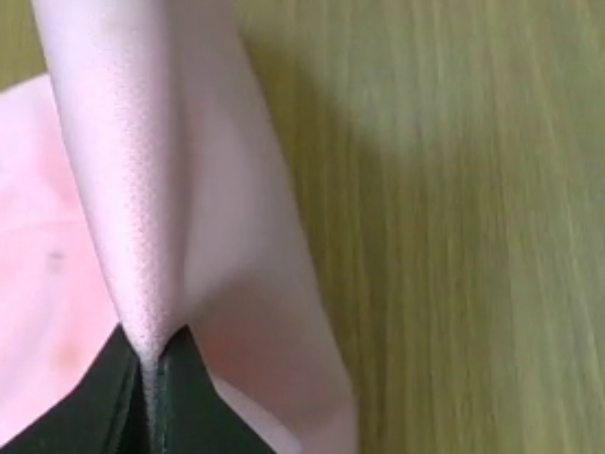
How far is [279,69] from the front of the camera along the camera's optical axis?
36.9 centimetres

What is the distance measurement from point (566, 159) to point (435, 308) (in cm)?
7.1

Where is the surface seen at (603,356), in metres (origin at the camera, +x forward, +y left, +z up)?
(0.296, -0.098, -0.043)

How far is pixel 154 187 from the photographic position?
0.135 metres

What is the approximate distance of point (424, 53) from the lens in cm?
35.1

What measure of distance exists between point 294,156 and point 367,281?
0.062 metres

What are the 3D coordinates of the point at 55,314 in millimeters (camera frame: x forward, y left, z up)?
(344, 102, -36)

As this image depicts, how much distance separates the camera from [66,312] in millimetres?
343

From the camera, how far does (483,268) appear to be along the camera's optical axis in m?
0.316

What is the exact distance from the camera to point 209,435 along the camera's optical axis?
9.3 cm

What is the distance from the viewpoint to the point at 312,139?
1.161ft

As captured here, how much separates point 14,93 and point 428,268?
0.684 feet

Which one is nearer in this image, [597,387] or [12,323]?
[597,387]

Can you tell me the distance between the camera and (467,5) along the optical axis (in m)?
0.351

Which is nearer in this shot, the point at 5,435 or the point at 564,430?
the point at 564,430

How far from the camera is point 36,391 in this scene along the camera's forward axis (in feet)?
1.104

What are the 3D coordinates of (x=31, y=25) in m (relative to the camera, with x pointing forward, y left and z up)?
(0.423, 0.137, 0.103)

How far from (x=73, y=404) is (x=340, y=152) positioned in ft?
0.839

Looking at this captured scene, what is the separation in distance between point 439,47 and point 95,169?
236mm

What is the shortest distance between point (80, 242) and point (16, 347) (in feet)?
0.168
